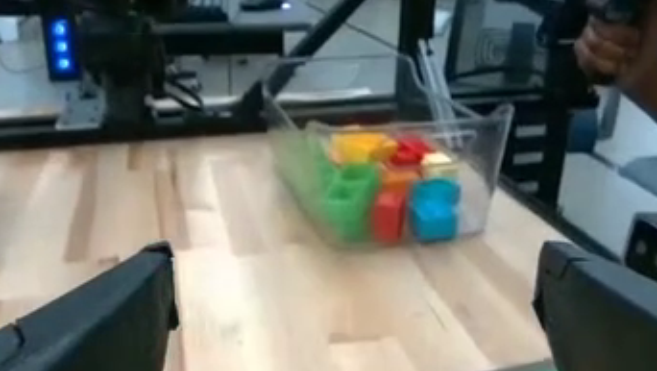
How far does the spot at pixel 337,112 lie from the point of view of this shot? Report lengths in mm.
795 mm

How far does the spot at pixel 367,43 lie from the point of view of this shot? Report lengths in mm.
812 mm

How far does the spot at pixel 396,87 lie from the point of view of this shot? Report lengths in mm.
792 mm

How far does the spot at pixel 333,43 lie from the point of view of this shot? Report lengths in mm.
798 mm

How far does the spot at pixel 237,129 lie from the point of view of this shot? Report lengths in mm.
774 mm

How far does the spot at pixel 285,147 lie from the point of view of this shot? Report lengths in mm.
600 mm

